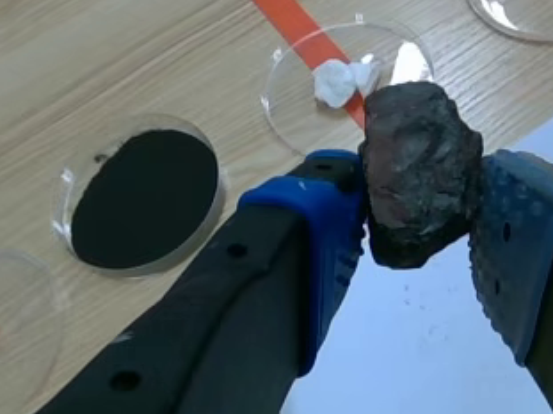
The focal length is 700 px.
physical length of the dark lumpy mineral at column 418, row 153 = 3 cm
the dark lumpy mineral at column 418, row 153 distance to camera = 14 cm
